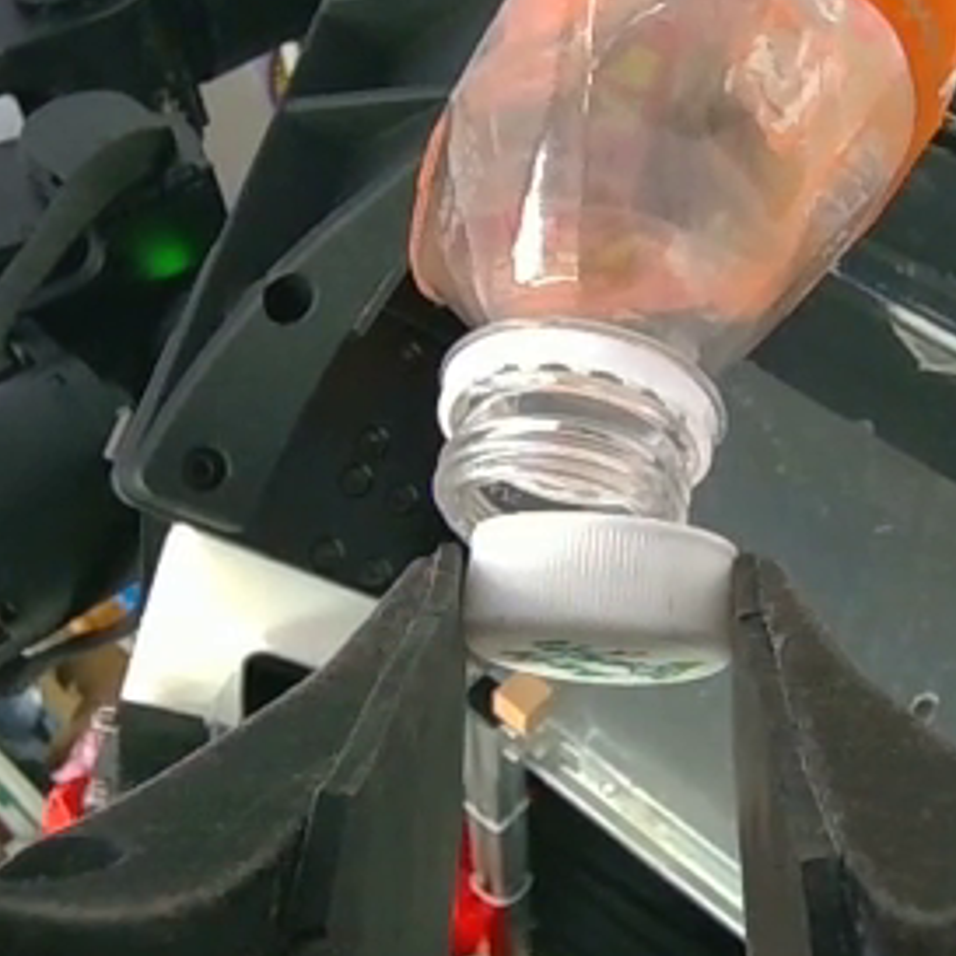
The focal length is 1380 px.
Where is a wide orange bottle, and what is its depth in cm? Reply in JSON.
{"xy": [709, 78], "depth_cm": 14.5}
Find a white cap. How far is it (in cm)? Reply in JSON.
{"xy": [583, 600], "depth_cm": 13.3}
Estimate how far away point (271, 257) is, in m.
0.247
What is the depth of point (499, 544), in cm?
13.5
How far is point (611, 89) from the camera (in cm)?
14.6
